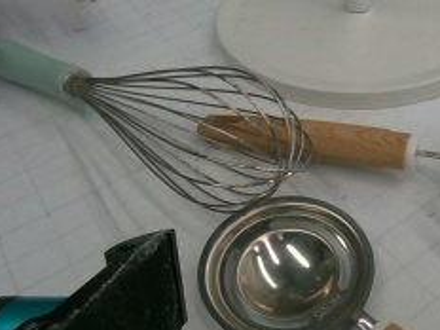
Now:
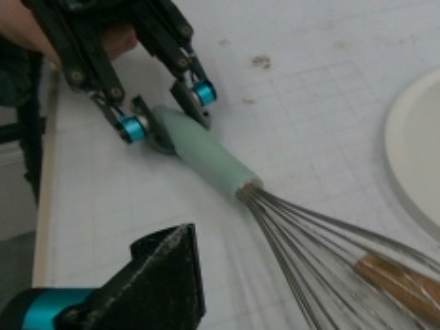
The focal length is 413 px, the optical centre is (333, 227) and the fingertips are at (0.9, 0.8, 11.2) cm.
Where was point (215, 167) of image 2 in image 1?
[35, 70]
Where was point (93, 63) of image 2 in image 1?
out of view
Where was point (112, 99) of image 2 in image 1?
out of view
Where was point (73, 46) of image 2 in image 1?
out of view
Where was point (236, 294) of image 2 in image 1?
[82, 179]
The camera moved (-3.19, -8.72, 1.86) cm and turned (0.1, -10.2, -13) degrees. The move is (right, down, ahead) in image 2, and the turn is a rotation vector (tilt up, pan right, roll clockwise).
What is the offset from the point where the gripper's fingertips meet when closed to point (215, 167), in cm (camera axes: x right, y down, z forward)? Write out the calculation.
Match in image 1: (35, 70)
Lens distortion: small
Without the rotation = (35, 70) rotated by (-0.1, 10.2, 13) degrees = (172, 36)
Disparity in y = 36 - 167 = -131 px
Pixels from centre = 36 - 227 = -191 px
Depth = (focal length · move down - pixels from centre · move ahead) / disparity = (413 · (-8.72) - (-191) · 1.86) / (-131) = (-3601.36 - (-355.26)) / (-131) = -3246.1 / (-131) = 24.8 cm
Right of the camera = (x - centre x) · depth / focal length = (215 - 333) · 24.8 / 413 = -7.1 cm
Down from the camera = (y - centre y) · depth / focal length = (167 - 227) · 24.8 / 413 = -3.6 cm
From the fingertips = (right, down, depth) - fingertips = (-7.1, -3.6, 24.8) - (0.9, 0.8, 11.2) = (-8.0, -4.4, 13.6) cm
Between the fingers? no
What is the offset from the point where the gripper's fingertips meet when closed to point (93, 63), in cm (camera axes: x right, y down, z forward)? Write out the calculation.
Match in image 1: out of view, so can't triangulate
Depth by eye ≈ 24.6 cm
Right of the camera ≈ -14.4 cm
Down from the camera ≈ -9.9 cm
From the fingertips = (right, down, depth) - fingertips = (-14.4, -9.9, 24.6) - (0.9, 0.8, 11.2) = (-15.3, -10.7, 13.4) cm
Between the fingers? no
